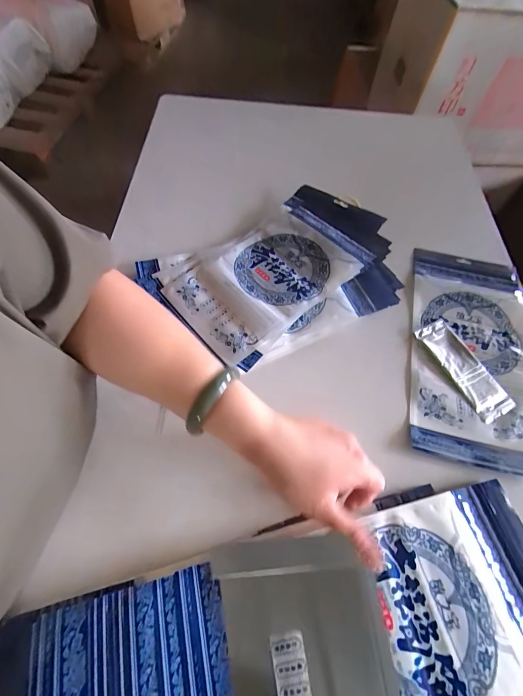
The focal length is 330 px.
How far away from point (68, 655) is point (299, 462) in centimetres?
22.3

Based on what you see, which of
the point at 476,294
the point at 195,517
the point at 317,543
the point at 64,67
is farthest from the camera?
the point at 64,67

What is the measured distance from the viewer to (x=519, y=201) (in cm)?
100.2

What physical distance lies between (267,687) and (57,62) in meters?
2.198

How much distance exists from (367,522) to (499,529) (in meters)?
0.133

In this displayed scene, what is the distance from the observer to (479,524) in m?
0.314

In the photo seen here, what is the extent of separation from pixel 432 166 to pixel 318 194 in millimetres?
502

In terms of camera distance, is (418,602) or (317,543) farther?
(418,602)

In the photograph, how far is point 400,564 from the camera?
0.283 m

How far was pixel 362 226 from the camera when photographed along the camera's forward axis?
18.75 inches

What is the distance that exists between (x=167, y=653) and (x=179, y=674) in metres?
0.016

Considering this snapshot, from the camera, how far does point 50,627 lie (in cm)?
24.8

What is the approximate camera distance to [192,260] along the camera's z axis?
448mm

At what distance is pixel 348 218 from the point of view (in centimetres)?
48.6

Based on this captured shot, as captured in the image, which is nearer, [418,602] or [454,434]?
[418,602]

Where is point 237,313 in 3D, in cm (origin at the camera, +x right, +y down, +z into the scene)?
(-2.9, -4.2, 39.9)

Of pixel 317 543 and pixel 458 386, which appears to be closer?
pixel 317 543

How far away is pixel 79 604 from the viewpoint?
25.7 centimetres

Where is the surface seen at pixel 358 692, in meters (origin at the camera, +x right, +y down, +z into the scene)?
(0.057, 0.203, 0.192)

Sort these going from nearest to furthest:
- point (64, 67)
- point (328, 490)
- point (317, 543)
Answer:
1. point (317, 543)
2. point (328, 490)
3. point (64, 67)

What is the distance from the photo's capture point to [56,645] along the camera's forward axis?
0.243m

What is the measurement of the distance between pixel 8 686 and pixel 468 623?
0.367 m

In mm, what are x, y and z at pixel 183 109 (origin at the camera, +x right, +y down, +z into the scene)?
(-177, -545, 744)
